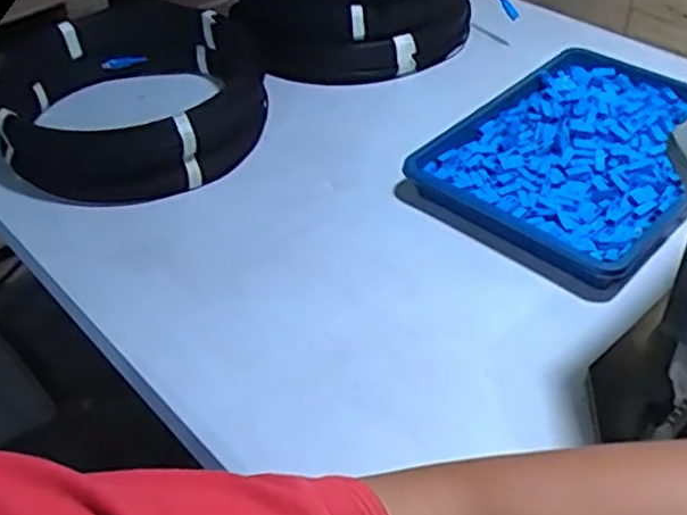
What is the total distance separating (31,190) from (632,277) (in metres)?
0.575

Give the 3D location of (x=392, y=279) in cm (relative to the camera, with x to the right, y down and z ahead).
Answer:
(4.4, 1.9, 66.7)

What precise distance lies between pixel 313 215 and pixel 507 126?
0.759ft

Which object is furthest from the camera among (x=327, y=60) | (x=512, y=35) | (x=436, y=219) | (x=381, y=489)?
(x=512, y=35)

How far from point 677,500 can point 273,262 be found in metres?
0.436

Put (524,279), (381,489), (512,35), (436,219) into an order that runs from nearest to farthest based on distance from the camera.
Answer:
(381,489) → (524,279) → (436,219) → (512,35)

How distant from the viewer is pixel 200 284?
674 mm

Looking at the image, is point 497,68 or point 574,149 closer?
point 574,149

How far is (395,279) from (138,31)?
41.7 cm

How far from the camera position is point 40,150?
0.735 meters

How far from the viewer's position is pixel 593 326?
1.987ft

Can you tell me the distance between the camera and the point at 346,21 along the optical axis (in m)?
0.842

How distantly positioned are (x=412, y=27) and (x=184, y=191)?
340mm

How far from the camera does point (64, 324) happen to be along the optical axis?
5.019 feet

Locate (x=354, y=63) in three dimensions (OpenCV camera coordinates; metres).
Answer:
(0.013, -0.228, 0.886)

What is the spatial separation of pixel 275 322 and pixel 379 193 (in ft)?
0.651

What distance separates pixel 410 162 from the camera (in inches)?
28.54

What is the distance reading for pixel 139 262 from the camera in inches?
28.01

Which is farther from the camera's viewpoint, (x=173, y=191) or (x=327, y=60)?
(x=327, y=60)

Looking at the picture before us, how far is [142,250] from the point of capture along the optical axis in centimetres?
72.0

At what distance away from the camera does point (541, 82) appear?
0.823 m

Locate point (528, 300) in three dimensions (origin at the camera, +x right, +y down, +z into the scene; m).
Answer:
(0.154, 0.036, 0.625)

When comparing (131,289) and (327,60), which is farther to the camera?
(327,60)
